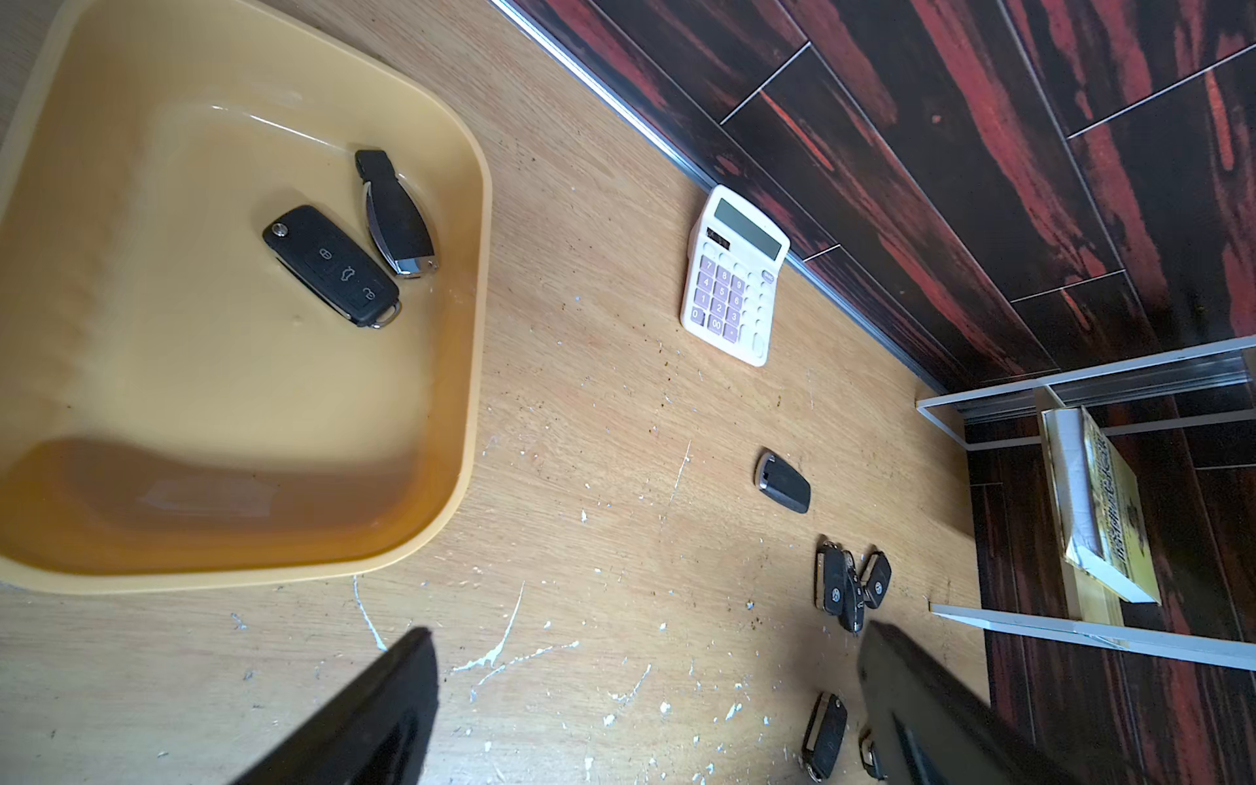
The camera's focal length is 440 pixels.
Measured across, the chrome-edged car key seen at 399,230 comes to 0.03 m.
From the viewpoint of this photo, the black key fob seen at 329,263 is 0.25 m away.
